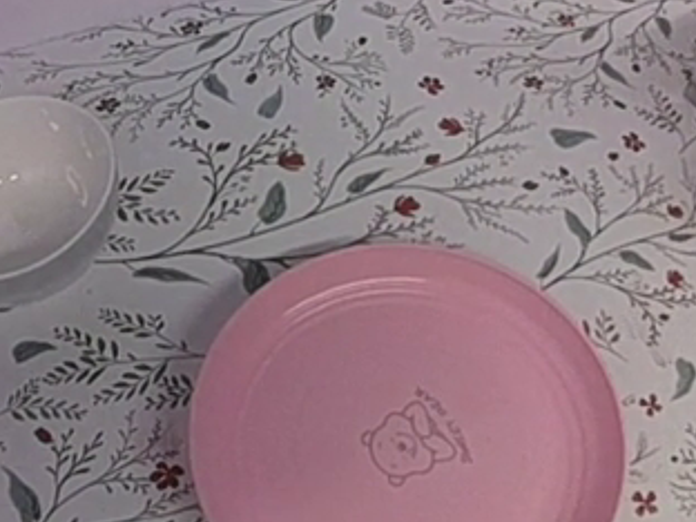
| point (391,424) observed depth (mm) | 350 |
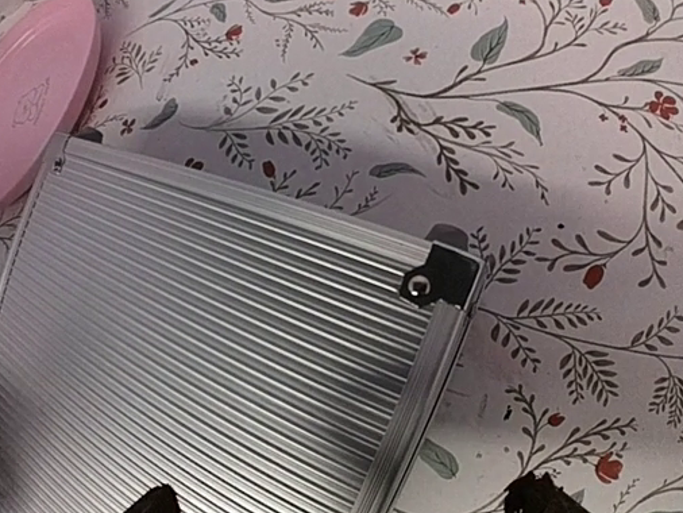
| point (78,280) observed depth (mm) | 165 |
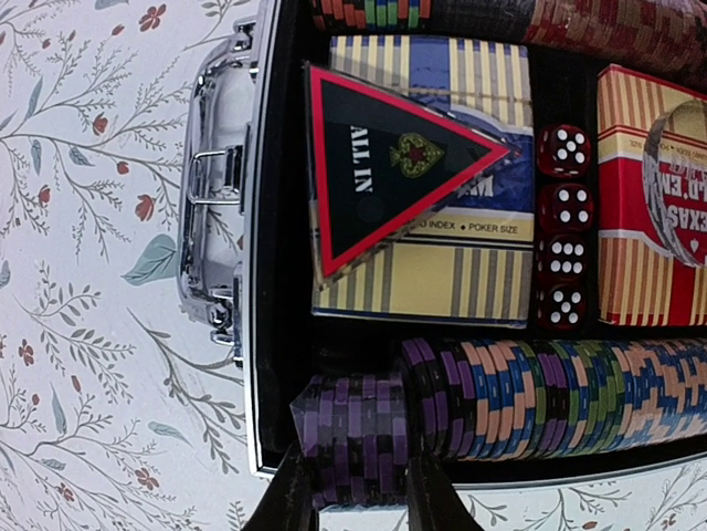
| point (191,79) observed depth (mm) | 141 |
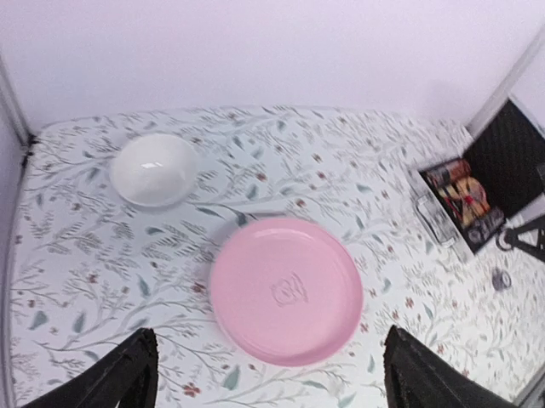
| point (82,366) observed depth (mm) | 249 |
